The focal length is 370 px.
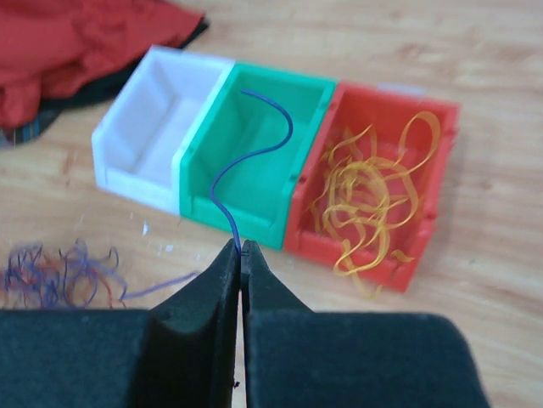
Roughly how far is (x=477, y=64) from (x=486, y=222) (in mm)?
216

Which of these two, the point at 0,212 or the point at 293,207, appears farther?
the point at 0,212

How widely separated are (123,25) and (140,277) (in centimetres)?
38.3

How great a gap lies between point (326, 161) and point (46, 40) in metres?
0.436

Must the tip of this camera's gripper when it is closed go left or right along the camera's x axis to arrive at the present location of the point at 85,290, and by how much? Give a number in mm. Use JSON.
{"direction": "left", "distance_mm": 203}

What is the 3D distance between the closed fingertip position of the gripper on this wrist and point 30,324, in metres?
0.117

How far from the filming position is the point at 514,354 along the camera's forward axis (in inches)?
12.79

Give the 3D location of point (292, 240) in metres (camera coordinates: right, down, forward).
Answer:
(0.020, 0.036, 0.354)

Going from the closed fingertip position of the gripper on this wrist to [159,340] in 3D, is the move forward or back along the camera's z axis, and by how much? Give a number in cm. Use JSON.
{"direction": "back", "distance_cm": 11.0}

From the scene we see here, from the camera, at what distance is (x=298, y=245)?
0.353 meters

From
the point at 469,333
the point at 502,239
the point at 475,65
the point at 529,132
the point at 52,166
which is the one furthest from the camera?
the point at 52,166

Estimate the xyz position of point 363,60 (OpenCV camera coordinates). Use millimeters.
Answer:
(123, -193, 493)

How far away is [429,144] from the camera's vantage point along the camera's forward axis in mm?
374

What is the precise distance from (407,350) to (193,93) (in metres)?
0.500

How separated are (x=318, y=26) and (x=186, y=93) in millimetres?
218

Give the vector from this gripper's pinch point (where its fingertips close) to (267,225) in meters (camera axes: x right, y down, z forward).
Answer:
(0.007, 0.003, 0.212)

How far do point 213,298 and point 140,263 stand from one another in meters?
0.358

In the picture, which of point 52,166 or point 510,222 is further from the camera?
point 52,166

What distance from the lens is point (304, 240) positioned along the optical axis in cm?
35.1

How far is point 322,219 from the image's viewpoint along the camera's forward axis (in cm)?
37.0

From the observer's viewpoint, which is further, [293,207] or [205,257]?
[205,257]

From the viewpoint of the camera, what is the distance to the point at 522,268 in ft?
1.162

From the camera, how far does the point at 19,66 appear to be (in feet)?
1.582

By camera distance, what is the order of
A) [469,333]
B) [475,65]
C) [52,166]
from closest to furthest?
[469,333] → [475,65] → [52,166]

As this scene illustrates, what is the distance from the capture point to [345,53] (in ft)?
1.655

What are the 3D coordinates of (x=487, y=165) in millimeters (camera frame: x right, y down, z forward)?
(235, -42, 404)

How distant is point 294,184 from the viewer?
339 millimetres
